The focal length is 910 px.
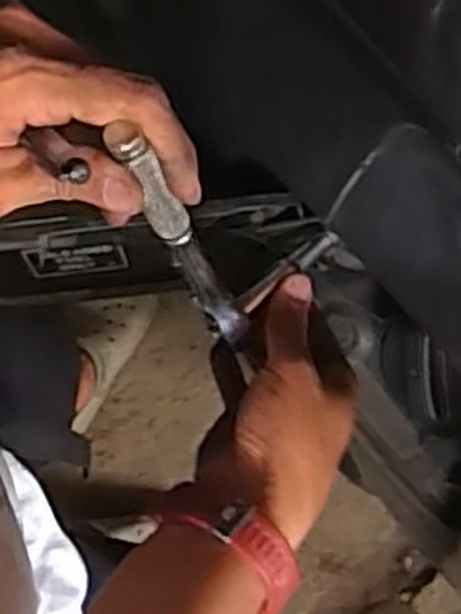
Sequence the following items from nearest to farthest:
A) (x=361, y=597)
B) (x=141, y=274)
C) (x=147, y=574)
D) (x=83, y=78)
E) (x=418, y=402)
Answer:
(x=83, y=78), (x=147, y=574), (x=418, y=402), (x=141, y=274), (x=361, y=597)

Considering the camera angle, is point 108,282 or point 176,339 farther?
point 176,339

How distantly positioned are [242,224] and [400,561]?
39.27 inches

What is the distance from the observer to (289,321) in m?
0.48

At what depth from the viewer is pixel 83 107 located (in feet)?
1.10

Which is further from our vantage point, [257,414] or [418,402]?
[418,402]

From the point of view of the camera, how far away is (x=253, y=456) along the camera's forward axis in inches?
17.20

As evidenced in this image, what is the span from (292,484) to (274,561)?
0.04 m

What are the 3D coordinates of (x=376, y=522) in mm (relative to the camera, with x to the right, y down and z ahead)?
(219, 324, 1352)

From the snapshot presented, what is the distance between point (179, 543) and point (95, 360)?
979mm

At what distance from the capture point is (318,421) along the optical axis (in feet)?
1.46

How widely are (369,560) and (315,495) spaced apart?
0.97m

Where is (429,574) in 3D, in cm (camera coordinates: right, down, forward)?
(30.1, 40.6, 135.5)

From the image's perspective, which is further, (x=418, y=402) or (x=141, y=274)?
(x=141, y=274)

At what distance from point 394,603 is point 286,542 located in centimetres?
101.2

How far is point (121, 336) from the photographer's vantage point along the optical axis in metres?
1.41

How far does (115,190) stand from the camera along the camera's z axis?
0.35m

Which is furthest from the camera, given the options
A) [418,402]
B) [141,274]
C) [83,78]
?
[141,274]

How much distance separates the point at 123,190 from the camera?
13.73 inches

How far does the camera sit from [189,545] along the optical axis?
0.41m

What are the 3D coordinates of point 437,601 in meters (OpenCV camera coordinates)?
(0.310, 0.442, 1.338)

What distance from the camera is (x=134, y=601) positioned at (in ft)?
1.32

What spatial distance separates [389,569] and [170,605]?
1039 mm
